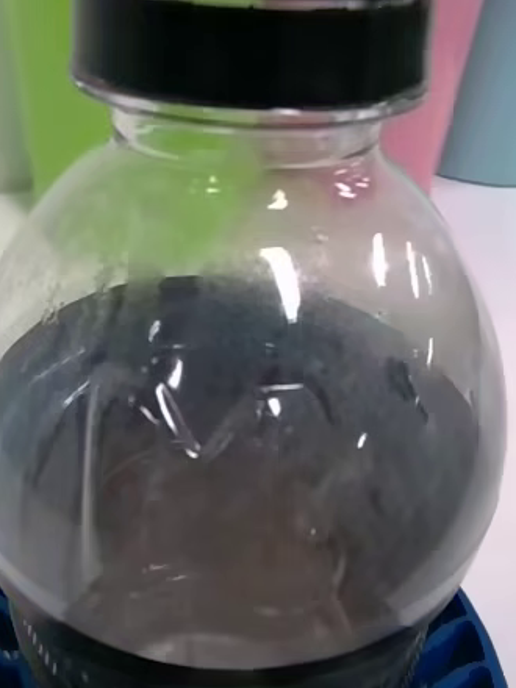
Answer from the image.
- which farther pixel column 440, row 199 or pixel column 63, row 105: pixel column 440, row 199
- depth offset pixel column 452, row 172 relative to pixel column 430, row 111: 112 millimeters
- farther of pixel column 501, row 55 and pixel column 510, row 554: pixel column 501, row 55
